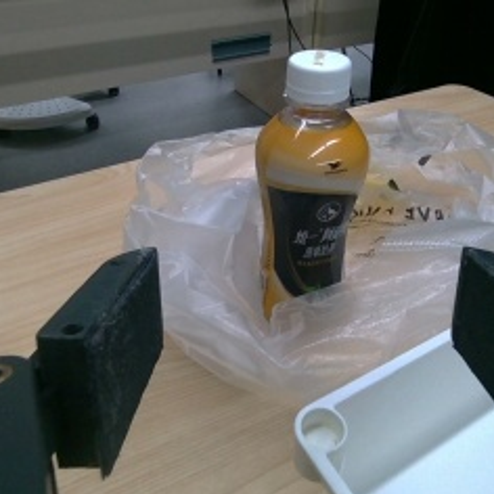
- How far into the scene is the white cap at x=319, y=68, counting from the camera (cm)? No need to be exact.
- 20 cm
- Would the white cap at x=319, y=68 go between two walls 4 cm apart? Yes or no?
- yes
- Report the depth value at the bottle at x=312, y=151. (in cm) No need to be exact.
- 21 cm
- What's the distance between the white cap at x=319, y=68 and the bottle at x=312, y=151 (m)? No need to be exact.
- 0.04 m
